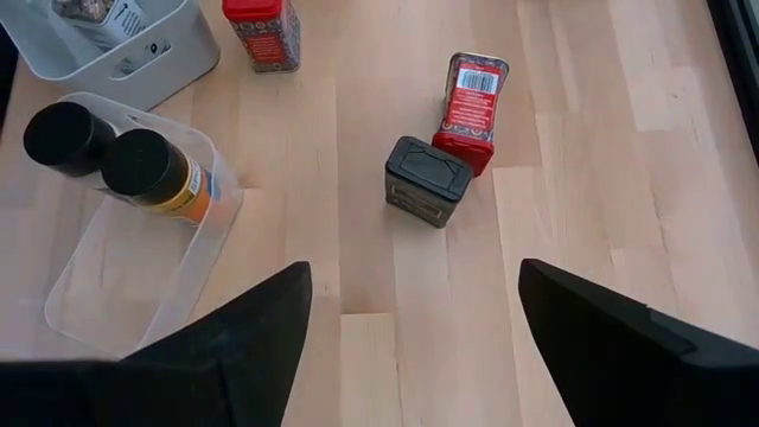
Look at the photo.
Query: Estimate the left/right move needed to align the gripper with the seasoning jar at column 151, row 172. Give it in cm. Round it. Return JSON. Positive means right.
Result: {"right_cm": -15}
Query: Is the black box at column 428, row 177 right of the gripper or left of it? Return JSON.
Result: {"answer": "right"}
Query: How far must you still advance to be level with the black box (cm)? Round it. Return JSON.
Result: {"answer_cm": 16}
